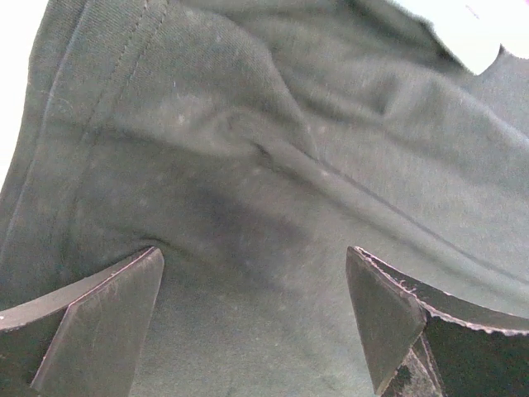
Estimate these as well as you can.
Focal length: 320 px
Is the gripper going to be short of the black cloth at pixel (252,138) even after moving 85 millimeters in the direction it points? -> No
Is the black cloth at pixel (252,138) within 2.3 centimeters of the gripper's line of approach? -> No
